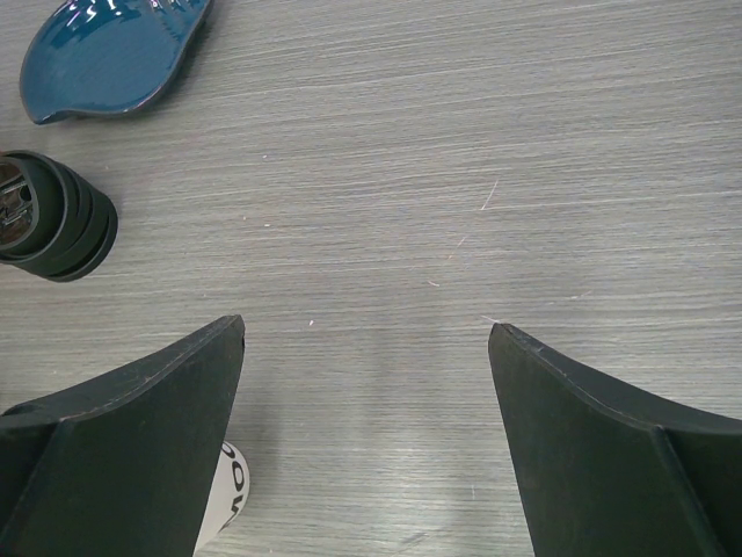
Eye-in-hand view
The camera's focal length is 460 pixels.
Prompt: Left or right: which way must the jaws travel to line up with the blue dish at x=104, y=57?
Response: left

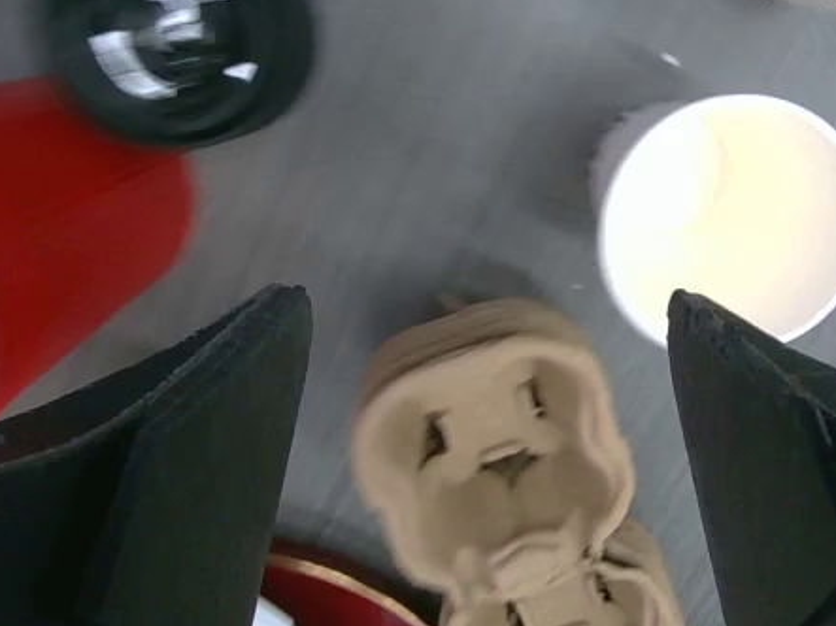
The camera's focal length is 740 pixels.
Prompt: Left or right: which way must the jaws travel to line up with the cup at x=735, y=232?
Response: right

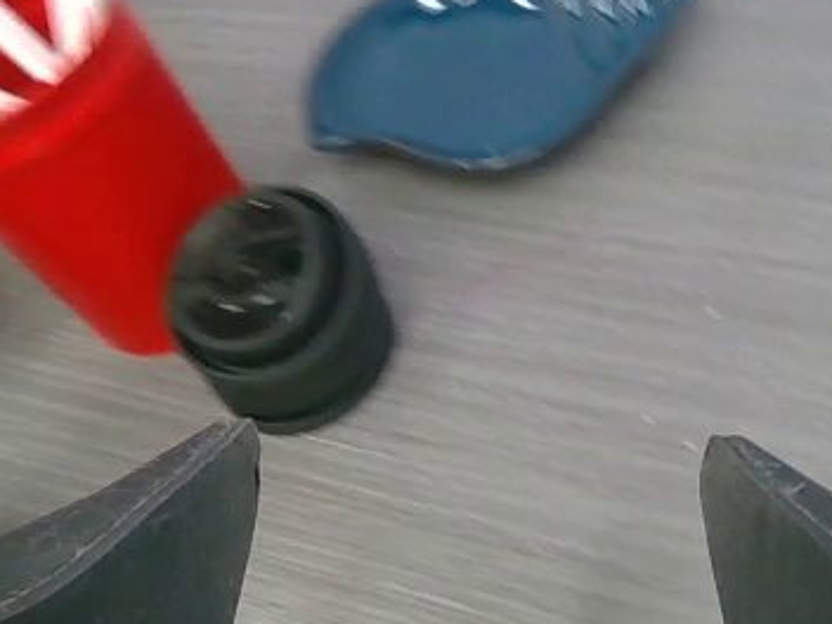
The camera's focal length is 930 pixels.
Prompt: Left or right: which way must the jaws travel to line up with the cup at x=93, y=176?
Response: left

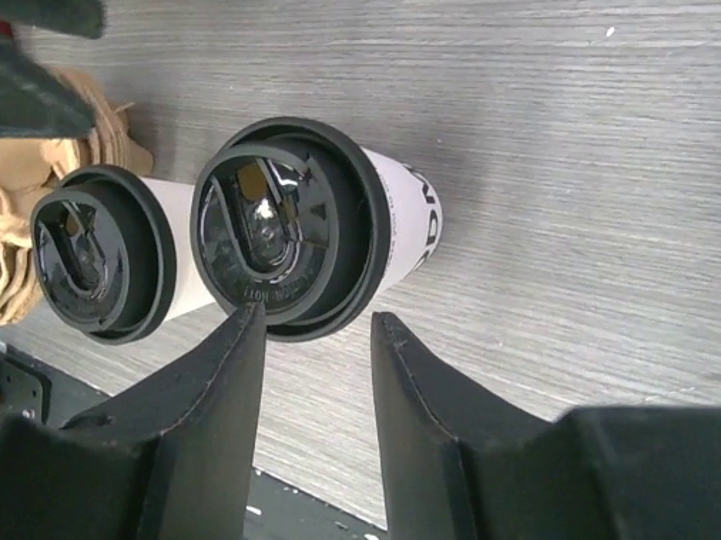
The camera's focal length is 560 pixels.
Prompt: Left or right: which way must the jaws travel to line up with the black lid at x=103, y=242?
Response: left

